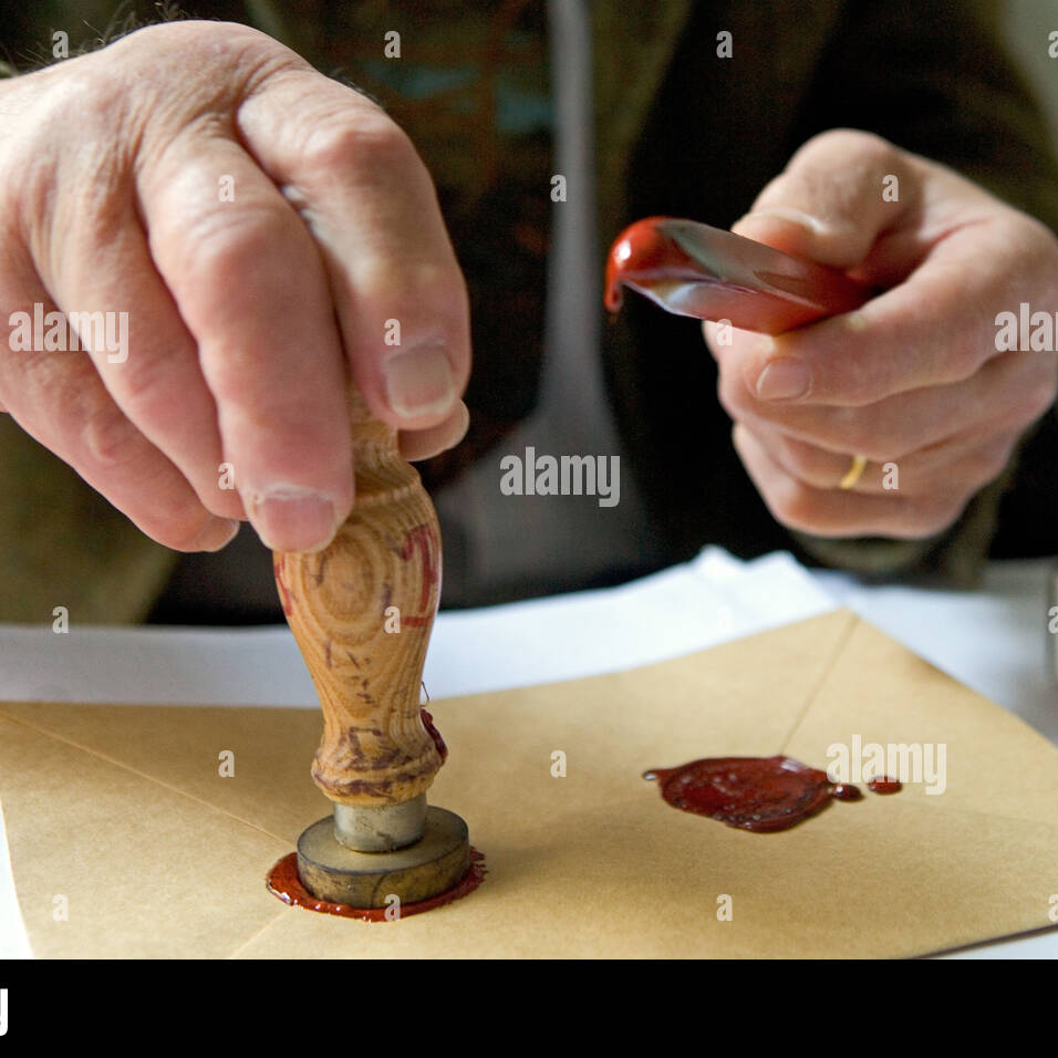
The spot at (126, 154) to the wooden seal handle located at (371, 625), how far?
8.0 centimetres
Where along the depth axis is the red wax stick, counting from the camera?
31.8 centimetres
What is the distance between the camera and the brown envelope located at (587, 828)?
32.9 centimetres
